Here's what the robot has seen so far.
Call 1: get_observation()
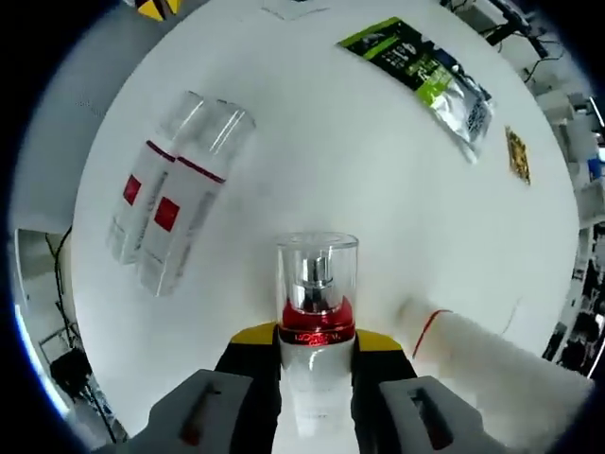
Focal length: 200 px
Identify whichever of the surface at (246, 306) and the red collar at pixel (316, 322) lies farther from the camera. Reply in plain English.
The more distant is the surface at (246, 306).
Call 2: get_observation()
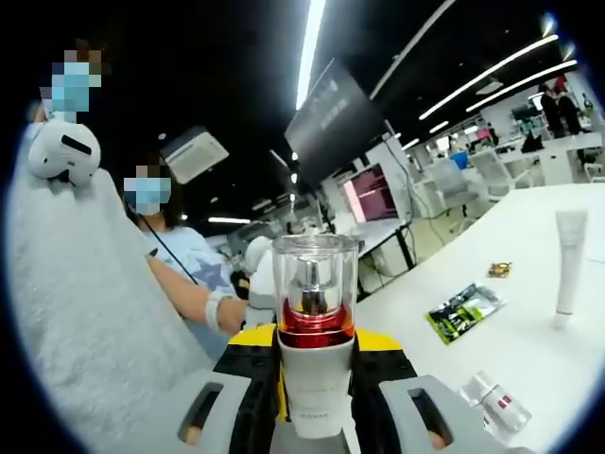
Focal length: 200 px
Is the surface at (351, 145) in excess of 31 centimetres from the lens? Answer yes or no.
yes
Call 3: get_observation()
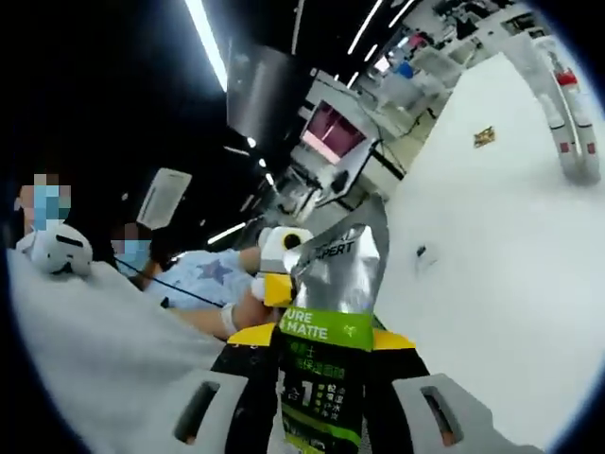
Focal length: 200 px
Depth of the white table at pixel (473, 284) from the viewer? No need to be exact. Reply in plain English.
I'd estimate 19 centimetres.
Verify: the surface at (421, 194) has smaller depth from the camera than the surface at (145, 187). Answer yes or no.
yes
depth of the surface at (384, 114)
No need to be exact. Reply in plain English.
It's about 277 centimetres away.
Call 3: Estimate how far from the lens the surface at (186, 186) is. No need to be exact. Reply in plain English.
I'd say 251 centimetres.
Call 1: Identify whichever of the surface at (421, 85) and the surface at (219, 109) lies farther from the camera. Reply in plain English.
The surface at (421, 85) is farther.
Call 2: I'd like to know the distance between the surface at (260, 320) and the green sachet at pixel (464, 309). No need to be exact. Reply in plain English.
Looks like 38 centimetres.
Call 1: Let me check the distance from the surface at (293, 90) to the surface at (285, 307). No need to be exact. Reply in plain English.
I get 13 centimetres.
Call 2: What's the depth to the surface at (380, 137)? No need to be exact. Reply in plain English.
Roughly 54 centimetres.
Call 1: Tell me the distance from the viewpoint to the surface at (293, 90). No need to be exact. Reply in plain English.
Depth: 11 centimetres.
